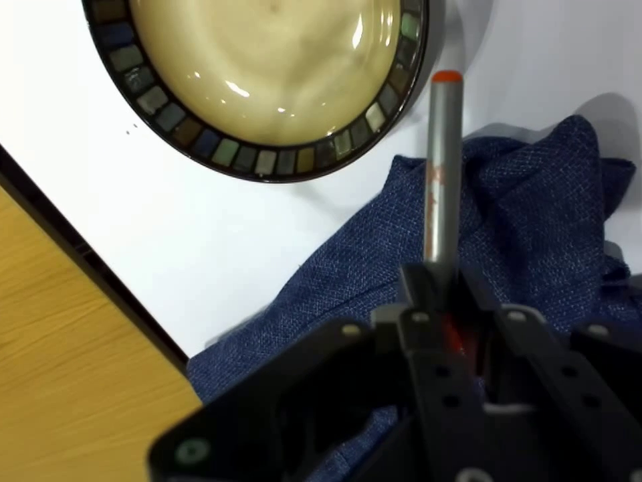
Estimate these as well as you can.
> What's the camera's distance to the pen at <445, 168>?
0.149 metres.
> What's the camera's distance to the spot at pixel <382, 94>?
0.306 metres.
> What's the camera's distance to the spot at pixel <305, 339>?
0.118 metres.
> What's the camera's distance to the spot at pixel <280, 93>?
0.344 metres.
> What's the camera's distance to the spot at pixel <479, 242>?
0.337 metres.
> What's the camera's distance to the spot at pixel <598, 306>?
0.345 metres.
